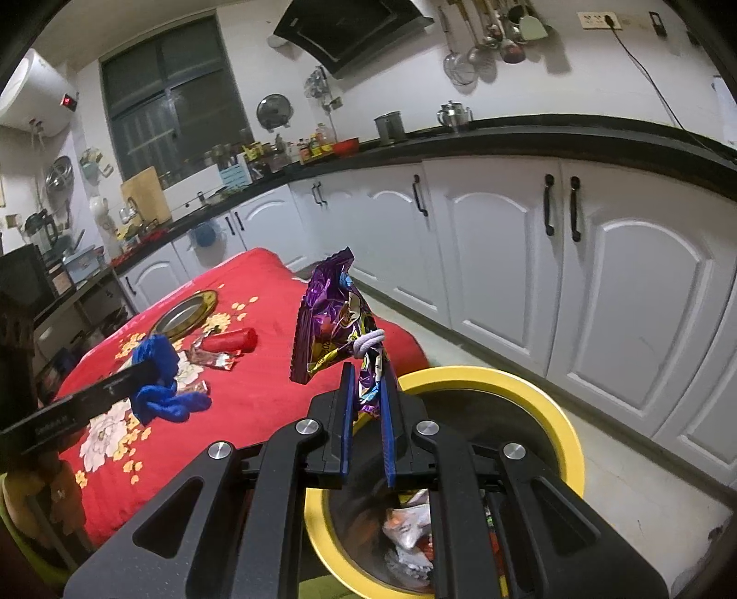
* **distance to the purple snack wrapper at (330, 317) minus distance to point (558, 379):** -50.3 cm
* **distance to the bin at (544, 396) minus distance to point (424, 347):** -83.1 cm
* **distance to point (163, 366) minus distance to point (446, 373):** -16.1 cm
